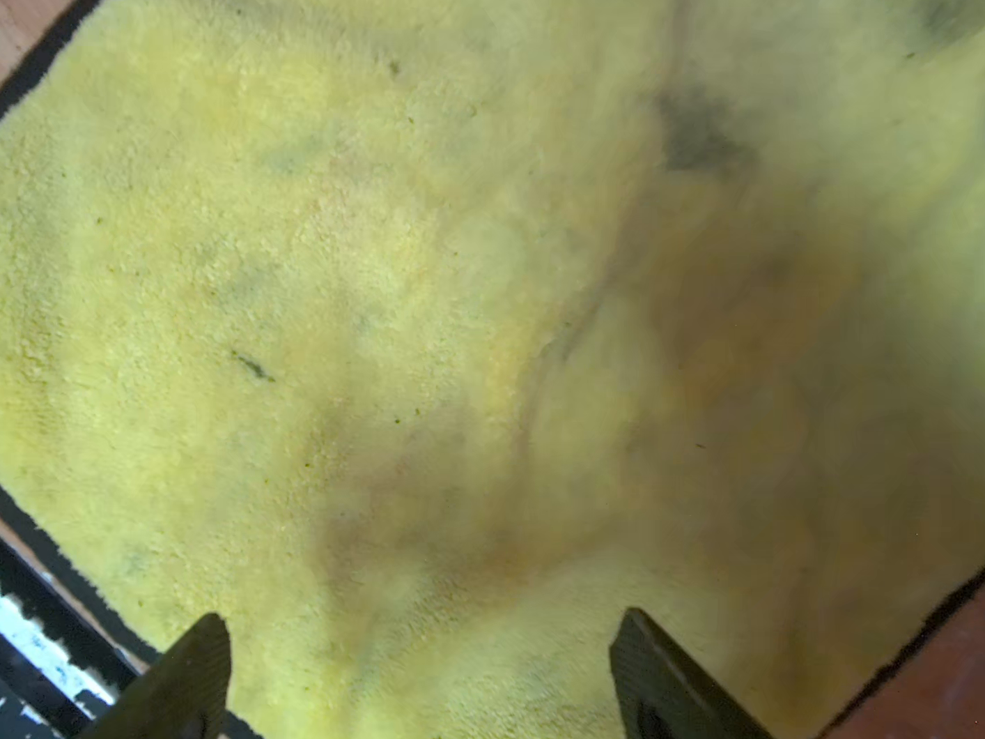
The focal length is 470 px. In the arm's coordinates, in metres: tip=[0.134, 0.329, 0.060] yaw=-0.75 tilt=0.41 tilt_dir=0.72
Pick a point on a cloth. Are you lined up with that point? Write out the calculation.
Cloth: pixel (446, 306)
Where the gripper would land: (421, 550)
Gap right in the picture ~ 0.007 m
Gap up in the picture ~ 0.065 m
Picture right, in the arm's axes = (cos(yaw), sin(yaw)) = (cos(-0.75), sin(-0.75)) = (0.732, -0.682)
Picture up, in the arm's axes = (-sin(yaw), cos(yaw)) = (0.682, 0.732)
Move = gap right * picture right + gap up * picture up = 0.007 * (0.732, -0.682) + 0.065 * (0.682, 0.732) = (0.049, 0.043) m
Goal = tip + move = (0.134, 0.329) + (0.049, 0.043) = (0.183, 0.372) m
Distance to move = sqrt(0.049**2 + 0.043**2) = 0.065 m
Lined up (within 0.02 m)? 0.065 >= 0.02, so no
